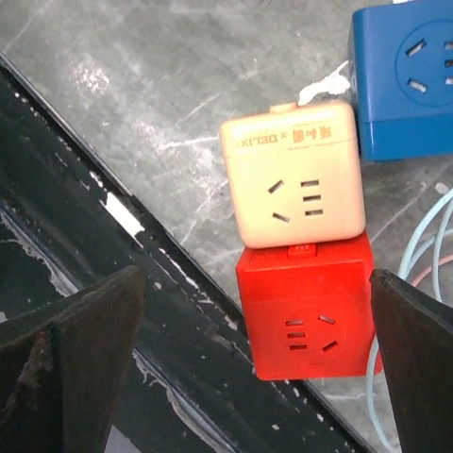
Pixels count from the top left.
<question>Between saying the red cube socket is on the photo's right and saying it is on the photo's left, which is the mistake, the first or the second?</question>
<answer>The second.</answer>
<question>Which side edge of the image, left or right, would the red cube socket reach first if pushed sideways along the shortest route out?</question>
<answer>Right.</answer>
